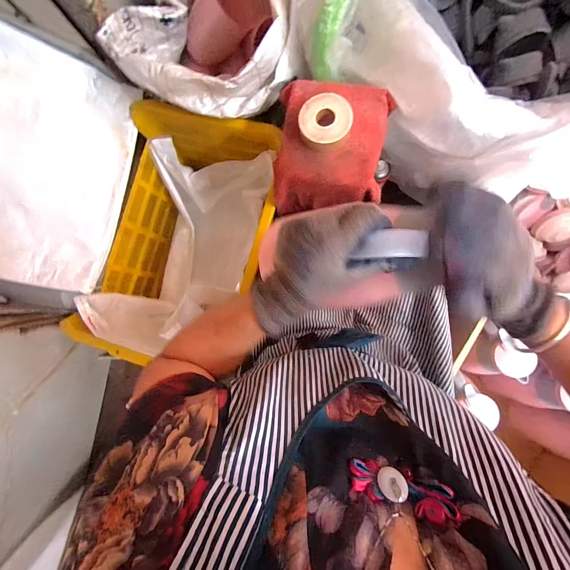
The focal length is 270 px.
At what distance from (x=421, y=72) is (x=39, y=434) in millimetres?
1241

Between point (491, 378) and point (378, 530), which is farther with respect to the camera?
point (491, 378)

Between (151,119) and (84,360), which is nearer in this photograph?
(151,119)

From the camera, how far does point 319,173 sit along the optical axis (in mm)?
537

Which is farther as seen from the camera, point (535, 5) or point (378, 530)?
point (535, 5)

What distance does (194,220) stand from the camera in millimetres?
872

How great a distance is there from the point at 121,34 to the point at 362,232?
841 mm

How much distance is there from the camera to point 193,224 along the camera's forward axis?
87.8 cm

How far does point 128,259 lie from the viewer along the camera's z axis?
80.3 centimetres

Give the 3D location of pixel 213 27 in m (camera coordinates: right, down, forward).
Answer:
(-0.188, -0.679, 0.706)

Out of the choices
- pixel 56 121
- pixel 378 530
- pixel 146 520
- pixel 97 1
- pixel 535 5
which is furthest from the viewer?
pixel 56 121

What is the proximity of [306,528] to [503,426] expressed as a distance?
3.094 ft

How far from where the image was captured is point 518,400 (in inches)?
28.79

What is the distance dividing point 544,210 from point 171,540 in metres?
0.874

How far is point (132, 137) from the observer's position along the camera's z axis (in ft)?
2.358

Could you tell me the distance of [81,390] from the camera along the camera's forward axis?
82.1 cm

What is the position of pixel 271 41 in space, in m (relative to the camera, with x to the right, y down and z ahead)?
(-0.026, -0.473, 0.521)

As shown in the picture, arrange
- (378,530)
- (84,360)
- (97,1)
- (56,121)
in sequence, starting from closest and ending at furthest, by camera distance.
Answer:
(378,530), (97,1), (56,121), (84,360)

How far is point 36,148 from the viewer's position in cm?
70.0

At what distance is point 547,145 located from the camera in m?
0.460

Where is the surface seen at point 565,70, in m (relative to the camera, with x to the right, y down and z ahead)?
(0.644, -0.492, 0.615)

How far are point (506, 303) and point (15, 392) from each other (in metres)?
0.975

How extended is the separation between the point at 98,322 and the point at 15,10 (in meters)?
0.675
